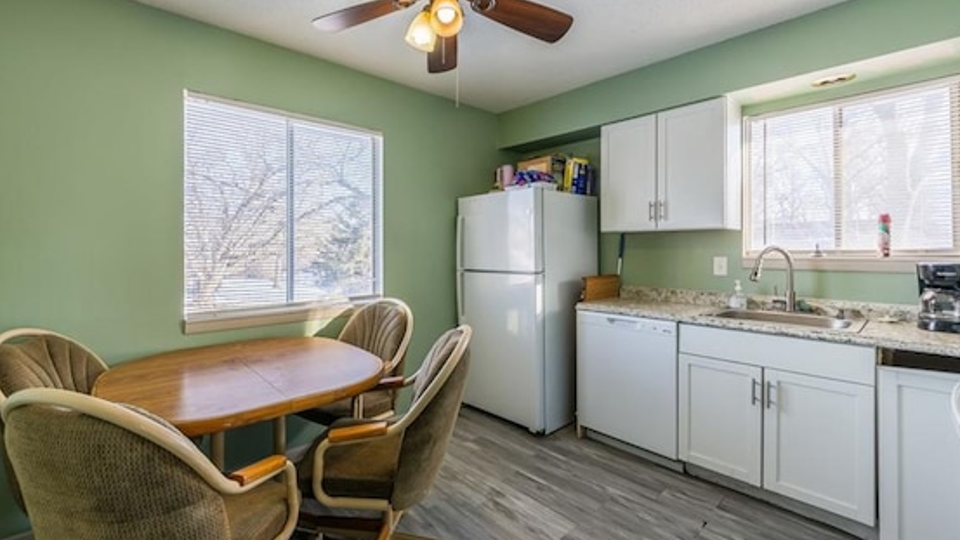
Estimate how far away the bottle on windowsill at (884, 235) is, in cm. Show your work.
Endpoints: (884, 213), (884, 257)
Physical size ≈ 23.0 cm
Size in pixels = 257 - 213 = 44 px
Focal length ≈ 430 px
Distance from the camera = focal length * physical size / size in pixels = 430 * 23.0 / 44 = 224.8 cm
